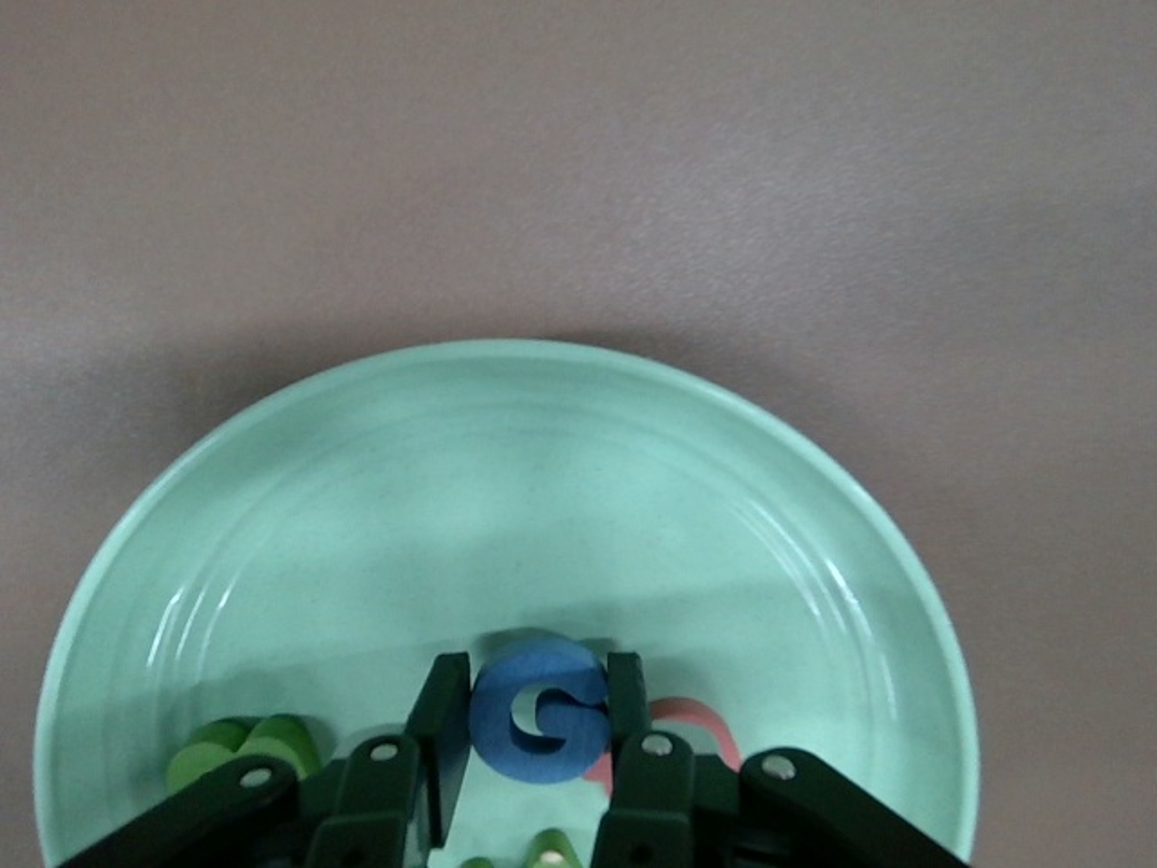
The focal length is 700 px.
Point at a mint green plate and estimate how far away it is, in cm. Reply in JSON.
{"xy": [423, 501], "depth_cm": 15.9}
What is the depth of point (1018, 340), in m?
0.159
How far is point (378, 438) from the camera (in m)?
0.153
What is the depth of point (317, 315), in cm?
15.7
